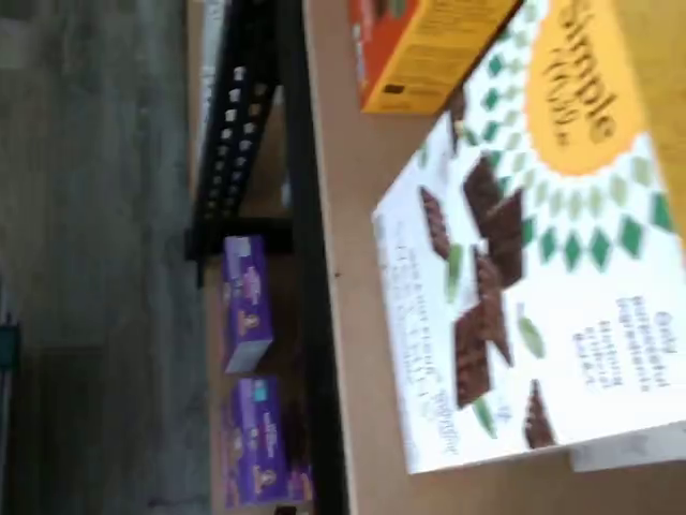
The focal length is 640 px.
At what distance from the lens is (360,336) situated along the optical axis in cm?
33.7

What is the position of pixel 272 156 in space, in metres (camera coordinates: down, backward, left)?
(-0.190, -1.089, 0.134)

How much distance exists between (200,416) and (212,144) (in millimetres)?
448

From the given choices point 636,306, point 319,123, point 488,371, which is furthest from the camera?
point 319,123

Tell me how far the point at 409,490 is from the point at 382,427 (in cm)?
3.3

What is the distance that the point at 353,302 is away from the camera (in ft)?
1.123

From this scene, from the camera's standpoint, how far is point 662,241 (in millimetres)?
161

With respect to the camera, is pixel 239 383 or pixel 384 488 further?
pixel 239 383

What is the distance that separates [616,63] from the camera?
6.91 inches

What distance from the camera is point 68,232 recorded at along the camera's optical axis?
3.407 feet

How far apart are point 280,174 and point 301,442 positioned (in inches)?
17.86

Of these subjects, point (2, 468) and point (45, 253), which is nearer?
point (2, 468)

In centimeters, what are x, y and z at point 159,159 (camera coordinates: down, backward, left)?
(-19.1, -112.9, 33.6)

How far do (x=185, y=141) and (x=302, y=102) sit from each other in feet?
2.627

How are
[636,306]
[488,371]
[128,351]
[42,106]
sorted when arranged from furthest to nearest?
[42,106] → [128,351] → [488,371] → [636,306]

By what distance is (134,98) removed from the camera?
45.52 inches

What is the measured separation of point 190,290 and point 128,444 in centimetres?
25.6

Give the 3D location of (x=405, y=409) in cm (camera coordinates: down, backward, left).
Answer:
(6.9, -32.1, -2.7)

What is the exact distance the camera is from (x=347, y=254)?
351 millimetres

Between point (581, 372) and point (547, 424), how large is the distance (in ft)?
0.087

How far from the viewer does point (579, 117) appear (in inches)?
7.45

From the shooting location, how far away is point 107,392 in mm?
971
